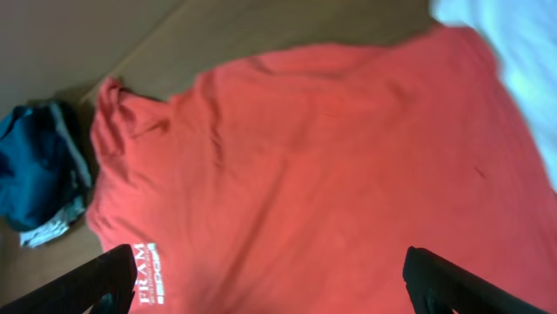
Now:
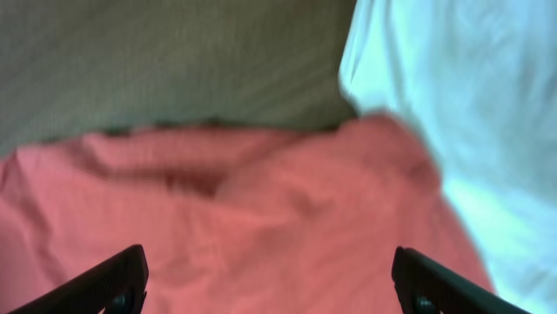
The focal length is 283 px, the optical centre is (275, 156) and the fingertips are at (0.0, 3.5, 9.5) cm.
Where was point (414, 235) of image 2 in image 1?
[477, 112]
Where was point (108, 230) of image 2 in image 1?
[257, 117]
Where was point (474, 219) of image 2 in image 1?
[528, 98]
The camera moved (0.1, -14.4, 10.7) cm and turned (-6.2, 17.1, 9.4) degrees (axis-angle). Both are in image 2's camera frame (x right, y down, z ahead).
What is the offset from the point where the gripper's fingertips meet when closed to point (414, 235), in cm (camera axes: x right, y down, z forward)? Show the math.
Match in image 1: (477, 112)
Lens distortion: small
Corrected for the turn = (477, 112) rotated by (6.2, -17.1, -9.4) degrees = (362, 66)
Disparity in y = 66 - 235 = -169 px
Pixels from centre = 66 - 156 = -90 px
Depth = (focal length * move down - pixels from centre * move ahead) / disparity = (283 * (-14.4) - (-90) * 10.7) / (-169) = (-4075.2 - (-963)) / (-169) = -3112.2 / (-169) = 18.4 cm
Right of the camera = (x - centre x) * depth / focal length = (414 - 275) * 18.4 / 283 = 9.0 cm
Down from the camera = (y - centre y) * depth / focal length = (235 - 156) * 18.4 / 283 = 5.1 cm
From the fingertips = (right, down, depth) - fingertips = (9.0, 5.1, 18.4) - (0.0, 3.5, 9.5) = (9.0, 1.6, 8.9) cm
If I closed now, would that point be between the fingertips? no
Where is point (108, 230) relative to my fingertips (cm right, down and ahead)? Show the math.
Match in image 1: (257, 117)
Lens distortion: small
Corrected for the turn = (257, 117) rotated by (6.2, -17.1, -9.4) degrees = (157, 92)
Disparity in y = 92 - 230 = -138 px
Pixels from centre = 92 - 156 = -64 px
Depth = (focal length * move down - pixels from centre * move ahead) / disparity = (283 * (-14.4) - (-64) * 10.7) / (-138) = (-4075.2 - (-684.8)) / (-138) = -3390.4 / (-138) = 24.6 cm
Right of the camera ~ -14.7 cm
Down from the camera ~ 6.5 cm
From the fingertips = (right, down, depth) - fingertips = (-14.7, 6.5, 24.6) - (0.0, 3.5, 9.5) = (-14.7, 3.0, 15.1) cm
If I closed now, would that point be between the fingertips? no
